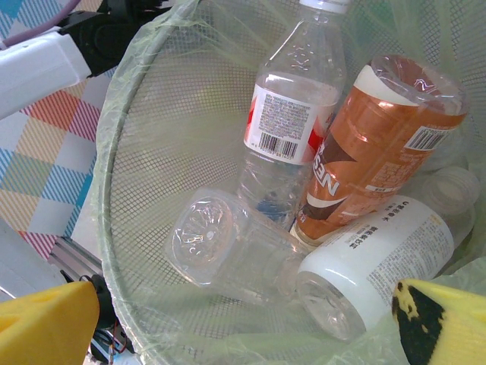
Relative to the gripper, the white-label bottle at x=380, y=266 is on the right.
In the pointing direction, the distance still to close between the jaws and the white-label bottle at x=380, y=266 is 7.4 cm.
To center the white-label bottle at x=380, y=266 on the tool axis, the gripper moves 8.5 cm right and 5.4 cm down.
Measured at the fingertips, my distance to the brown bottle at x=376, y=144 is 12.1 cm.
